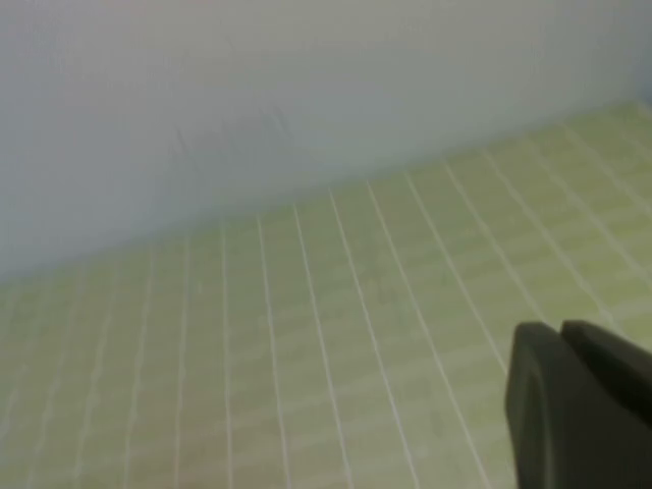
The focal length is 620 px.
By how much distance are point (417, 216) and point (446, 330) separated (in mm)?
187

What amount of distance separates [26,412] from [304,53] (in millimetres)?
486

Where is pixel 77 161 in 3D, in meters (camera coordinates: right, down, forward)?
(-0.279, -0.109, 0.706)

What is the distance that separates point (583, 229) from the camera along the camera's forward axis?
63.2 cm

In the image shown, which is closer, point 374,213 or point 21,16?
point 21,16

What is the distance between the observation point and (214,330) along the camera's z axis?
678 mm

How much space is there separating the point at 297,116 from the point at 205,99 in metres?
0.107

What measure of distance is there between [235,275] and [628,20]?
0.538m

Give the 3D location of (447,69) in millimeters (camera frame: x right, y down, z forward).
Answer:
(141, -215, 708)

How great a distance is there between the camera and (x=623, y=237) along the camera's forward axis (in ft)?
1.989

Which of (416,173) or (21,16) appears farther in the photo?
(416,173)

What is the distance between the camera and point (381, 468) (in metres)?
0.492

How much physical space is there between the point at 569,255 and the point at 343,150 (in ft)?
0.969

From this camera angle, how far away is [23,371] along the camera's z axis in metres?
0.727

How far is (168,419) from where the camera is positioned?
59.9 cm

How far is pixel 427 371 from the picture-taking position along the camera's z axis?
0.552 m

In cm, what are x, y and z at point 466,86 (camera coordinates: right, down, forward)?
(16.7, -20.2, 72.9)

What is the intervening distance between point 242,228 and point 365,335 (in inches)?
11.13

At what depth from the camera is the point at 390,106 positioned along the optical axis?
2.392 feet

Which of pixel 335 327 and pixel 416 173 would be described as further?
pixel 416 173

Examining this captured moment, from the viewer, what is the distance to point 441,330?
58.3cm
